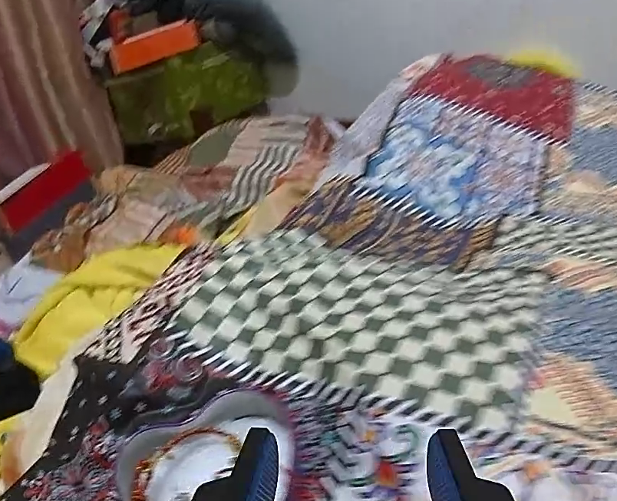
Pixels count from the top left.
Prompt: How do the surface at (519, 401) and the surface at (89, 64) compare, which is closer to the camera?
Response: The surface at (519, 401) is nearer the lens.

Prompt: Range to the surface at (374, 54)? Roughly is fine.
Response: Close to 1517 mm.

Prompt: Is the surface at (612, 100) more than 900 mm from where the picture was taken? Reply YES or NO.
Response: NO

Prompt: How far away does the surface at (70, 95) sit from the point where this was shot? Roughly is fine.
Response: The depth is 1571 mm.

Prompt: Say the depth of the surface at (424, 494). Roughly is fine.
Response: Maybe 200 mm.

